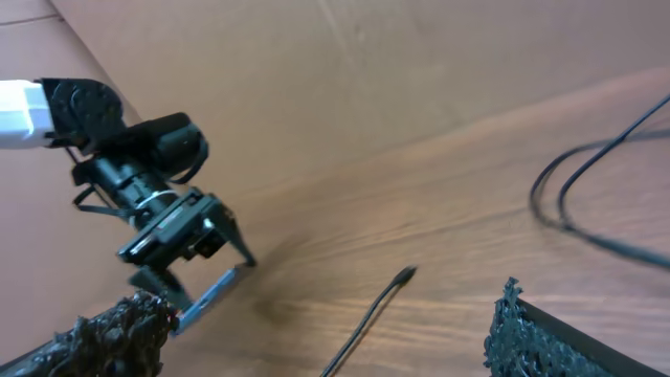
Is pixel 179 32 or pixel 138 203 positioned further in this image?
pixel 179 32

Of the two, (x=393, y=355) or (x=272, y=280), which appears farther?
(x=272, y=280)

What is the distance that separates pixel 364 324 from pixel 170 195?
24.6 centimetres

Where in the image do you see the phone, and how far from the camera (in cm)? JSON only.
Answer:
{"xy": [215, 290], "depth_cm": 27.9}

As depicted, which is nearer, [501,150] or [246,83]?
[501,150]

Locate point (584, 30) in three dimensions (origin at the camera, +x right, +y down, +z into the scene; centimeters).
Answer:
(34.4, -21.3, 45.8)

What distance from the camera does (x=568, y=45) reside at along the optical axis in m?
0.474

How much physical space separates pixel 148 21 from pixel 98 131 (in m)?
0.552

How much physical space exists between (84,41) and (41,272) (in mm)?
593

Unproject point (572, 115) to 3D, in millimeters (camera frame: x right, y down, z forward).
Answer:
(321, -95, 451)

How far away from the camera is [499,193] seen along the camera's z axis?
39.6 cm

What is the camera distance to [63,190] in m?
0.853

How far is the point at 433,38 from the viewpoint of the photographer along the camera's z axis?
21.28 inches

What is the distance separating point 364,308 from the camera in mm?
357

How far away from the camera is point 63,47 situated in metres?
0.913

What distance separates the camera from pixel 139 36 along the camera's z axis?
2.604 feet

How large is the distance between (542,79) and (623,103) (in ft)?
0.391

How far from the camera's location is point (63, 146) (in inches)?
13.77
